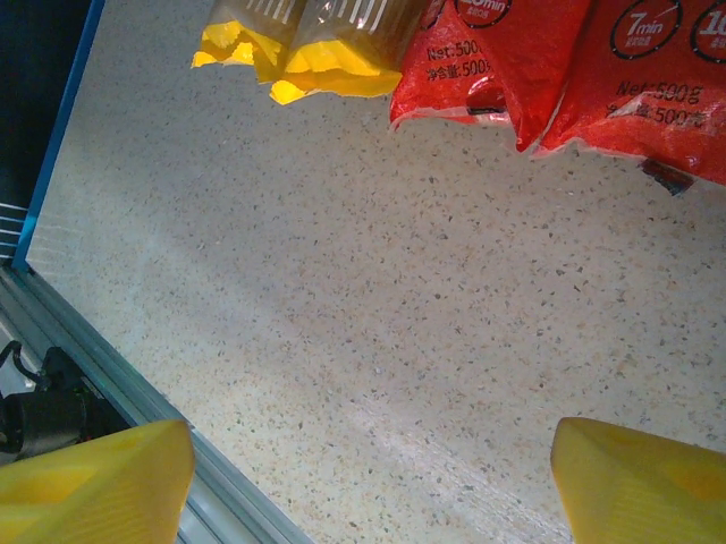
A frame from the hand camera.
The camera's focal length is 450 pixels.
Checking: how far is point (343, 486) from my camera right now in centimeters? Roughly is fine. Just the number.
29
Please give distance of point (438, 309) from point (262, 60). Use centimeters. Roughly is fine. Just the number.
18
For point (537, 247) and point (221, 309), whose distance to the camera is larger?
point (221, 309)
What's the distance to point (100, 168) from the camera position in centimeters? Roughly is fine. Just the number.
51
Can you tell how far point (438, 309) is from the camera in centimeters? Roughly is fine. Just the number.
27
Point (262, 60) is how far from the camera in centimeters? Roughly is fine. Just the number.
25
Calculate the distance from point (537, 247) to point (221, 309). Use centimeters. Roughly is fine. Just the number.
25
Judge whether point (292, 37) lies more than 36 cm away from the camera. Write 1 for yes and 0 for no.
0
